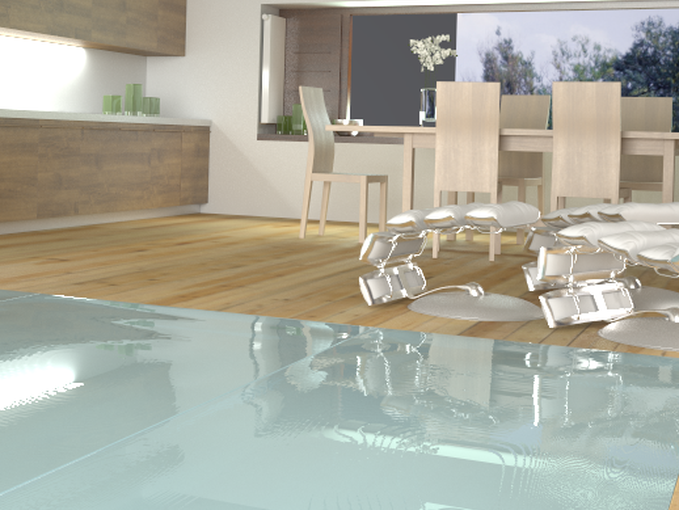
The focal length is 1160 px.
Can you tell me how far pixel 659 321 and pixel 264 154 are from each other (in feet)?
19.1

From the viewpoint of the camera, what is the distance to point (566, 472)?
8.22ft

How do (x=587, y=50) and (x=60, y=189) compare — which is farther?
(x=587, y=50)

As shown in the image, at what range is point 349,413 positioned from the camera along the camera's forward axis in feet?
9.56

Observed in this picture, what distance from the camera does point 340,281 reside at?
5.55 m

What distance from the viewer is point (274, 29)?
9.71 m

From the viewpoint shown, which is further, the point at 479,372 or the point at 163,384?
the point at 479,372

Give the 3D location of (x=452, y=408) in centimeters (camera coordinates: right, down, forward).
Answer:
(28, 38, 303)

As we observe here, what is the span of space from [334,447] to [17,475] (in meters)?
0.70

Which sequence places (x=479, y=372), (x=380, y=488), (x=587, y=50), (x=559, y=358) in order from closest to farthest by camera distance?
(x=380, y=488), (x=479, y=372), (x=559, y=358), (x=587, y=50)

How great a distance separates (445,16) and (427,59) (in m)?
2.20

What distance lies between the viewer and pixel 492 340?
409 cm

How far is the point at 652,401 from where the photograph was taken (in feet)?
10.6

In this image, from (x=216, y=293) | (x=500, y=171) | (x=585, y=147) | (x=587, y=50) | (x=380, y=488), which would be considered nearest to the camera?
(x=380, y=488)

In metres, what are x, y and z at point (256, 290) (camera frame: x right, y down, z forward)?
(-0.36, 0.15, 5.10)

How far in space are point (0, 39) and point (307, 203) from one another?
2498mm

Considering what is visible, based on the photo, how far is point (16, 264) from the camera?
224 inches

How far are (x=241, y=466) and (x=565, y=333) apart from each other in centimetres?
214

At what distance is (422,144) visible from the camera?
7.14 m

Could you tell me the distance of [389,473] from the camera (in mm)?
2418

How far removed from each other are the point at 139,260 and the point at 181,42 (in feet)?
13.6

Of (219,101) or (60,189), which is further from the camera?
(219,101)

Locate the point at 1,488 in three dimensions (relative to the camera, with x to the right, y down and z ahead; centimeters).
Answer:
(-63, 44, 217)
